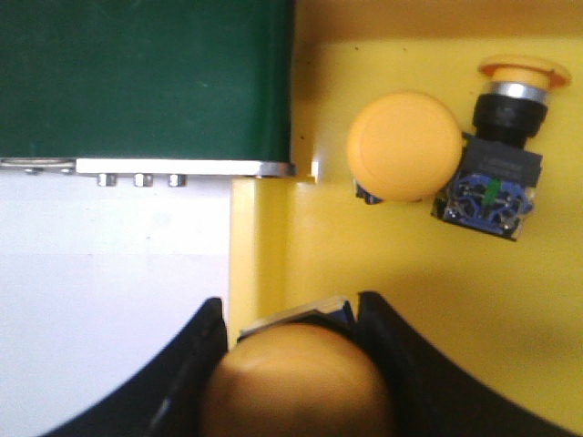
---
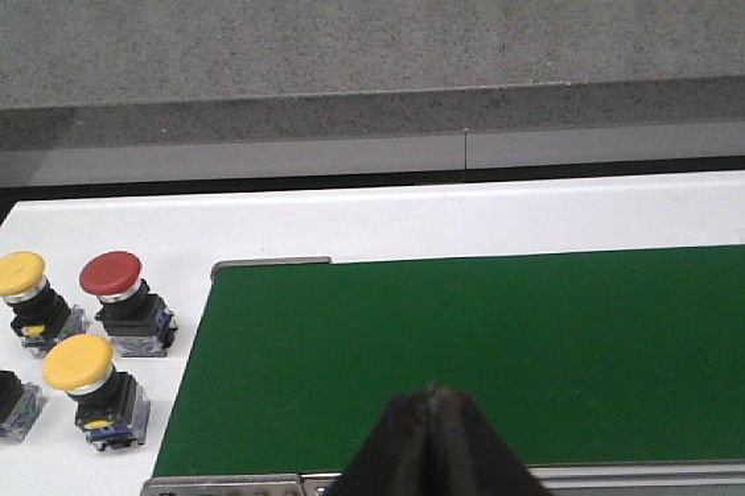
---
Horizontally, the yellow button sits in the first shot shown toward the right.
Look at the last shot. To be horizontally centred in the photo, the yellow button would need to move right.
